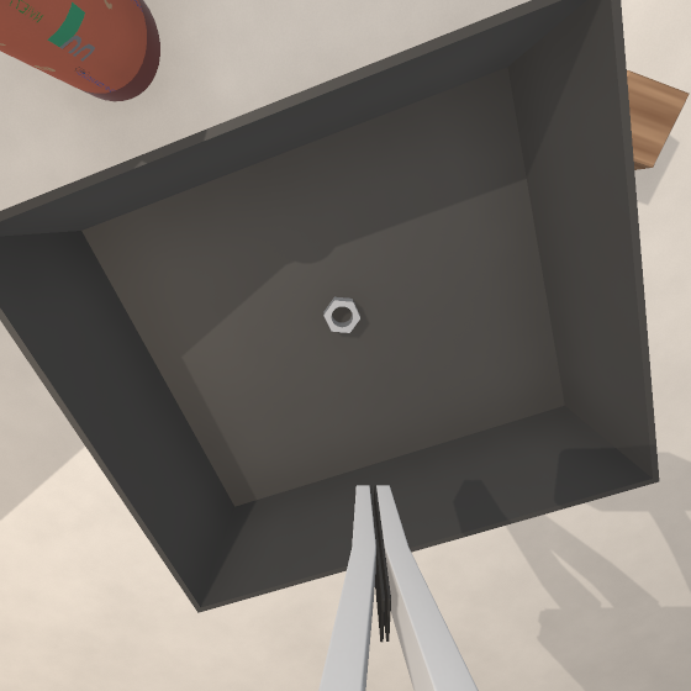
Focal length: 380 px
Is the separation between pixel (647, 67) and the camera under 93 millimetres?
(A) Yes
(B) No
B
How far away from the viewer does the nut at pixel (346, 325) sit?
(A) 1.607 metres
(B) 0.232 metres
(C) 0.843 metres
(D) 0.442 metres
B
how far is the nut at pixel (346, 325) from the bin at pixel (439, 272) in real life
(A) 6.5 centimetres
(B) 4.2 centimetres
A
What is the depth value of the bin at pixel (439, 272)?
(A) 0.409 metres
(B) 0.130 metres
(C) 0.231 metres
C
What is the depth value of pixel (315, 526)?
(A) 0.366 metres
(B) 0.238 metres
B
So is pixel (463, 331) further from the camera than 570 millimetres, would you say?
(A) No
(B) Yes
A
